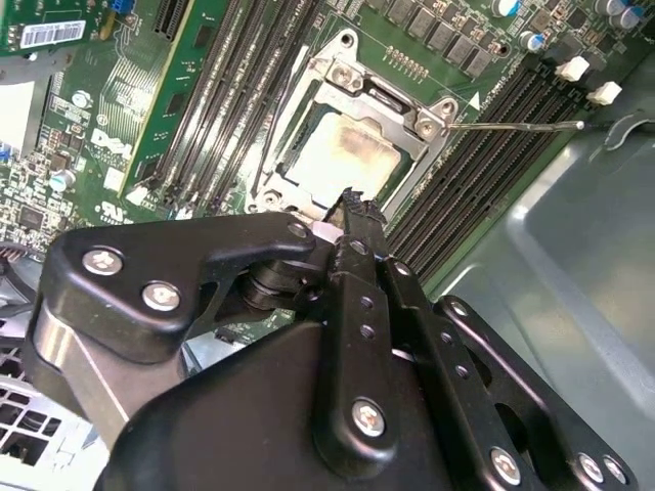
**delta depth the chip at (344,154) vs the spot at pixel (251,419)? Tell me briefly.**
The chip at (344,154) is farther by 13.3 cm.

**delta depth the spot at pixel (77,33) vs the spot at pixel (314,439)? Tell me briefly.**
The spot at pixel (77,33) is farther by 8.1 cm.

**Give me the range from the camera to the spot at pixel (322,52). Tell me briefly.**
Roughly 17.6 cm from the viewpoint.

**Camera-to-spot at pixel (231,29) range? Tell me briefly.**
Looks like 17.0 cm.

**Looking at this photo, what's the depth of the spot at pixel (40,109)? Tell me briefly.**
About 18.6 cm.

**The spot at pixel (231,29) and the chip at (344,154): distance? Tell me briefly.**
They're about 7.2 cm apart.

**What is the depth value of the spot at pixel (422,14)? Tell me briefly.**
16.3 cm or so.

